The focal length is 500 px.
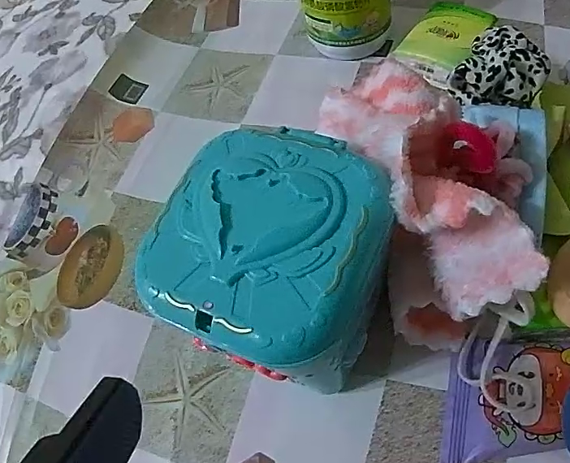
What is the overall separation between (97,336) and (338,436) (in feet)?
0.453

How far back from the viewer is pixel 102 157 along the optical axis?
0.314m

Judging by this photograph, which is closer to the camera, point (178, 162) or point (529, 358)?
point (529, 358)

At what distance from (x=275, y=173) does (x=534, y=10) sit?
0.902ft

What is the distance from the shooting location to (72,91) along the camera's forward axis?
37.9 centimetres

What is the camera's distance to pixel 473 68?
0.744ft

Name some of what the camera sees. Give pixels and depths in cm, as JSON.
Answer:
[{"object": "teal plastic case", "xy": [262, 243], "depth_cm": 16.1}]

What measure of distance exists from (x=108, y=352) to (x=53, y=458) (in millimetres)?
181

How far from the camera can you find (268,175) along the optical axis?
0.573ft

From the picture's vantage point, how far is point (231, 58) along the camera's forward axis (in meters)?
0.347

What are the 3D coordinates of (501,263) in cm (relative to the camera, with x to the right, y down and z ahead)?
(7.4, 1.1, 16.1)

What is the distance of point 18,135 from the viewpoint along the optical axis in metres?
0.370

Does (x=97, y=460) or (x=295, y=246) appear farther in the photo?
(x=295, y=246)

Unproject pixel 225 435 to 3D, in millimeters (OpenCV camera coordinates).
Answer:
(-30, 95, 220)

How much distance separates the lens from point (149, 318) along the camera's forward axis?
0.256 metres

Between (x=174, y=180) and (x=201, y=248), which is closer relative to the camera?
(x=201, y=248)

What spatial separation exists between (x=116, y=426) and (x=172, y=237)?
0.086 m

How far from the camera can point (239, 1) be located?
38.2 cm
